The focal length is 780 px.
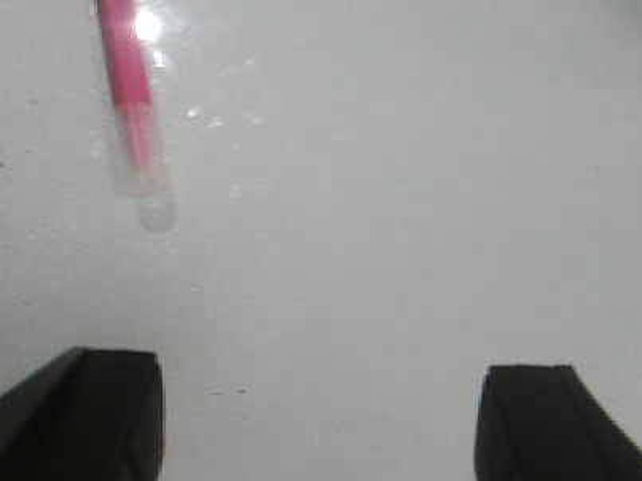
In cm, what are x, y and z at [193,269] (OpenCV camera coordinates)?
(-5.0, 1.2, 30.8)

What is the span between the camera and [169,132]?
1.056 feet

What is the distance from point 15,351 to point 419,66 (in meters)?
0.199

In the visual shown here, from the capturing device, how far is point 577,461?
0.295ft

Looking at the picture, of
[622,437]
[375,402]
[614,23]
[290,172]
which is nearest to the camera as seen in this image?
[622,437]

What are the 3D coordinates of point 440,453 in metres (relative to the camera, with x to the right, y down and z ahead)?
(0.045, 0.080, 0.295)

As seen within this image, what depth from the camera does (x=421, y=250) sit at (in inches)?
12.39

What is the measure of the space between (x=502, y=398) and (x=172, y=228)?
227mm

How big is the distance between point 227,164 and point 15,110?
0.089 meters

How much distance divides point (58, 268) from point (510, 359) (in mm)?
179

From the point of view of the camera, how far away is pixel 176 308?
304 millimetres

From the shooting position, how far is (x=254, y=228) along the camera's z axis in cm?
31.4

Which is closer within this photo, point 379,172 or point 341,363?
point 341,363

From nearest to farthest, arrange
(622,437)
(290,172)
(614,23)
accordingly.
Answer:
(622,437)
(290,172)
(614,23)

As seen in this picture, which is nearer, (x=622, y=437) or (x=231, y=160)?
(x=622, y=437)

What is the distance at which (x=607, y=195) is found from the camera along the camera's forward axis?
1.064ft

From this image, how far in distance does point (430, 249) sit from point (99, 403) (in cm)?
22.8

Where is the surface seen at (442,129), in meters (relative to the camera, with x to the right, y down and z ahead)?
(0.051, -0.047, 0.328)

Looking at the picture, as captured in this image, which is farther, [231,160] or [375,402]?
[231,160]

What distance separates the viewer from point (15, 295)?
302 mm

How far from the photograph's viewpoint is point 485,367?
1.009 ft

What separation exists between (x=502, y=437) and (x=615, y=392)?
8.98 inches

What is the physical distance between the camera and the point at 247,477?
289mm
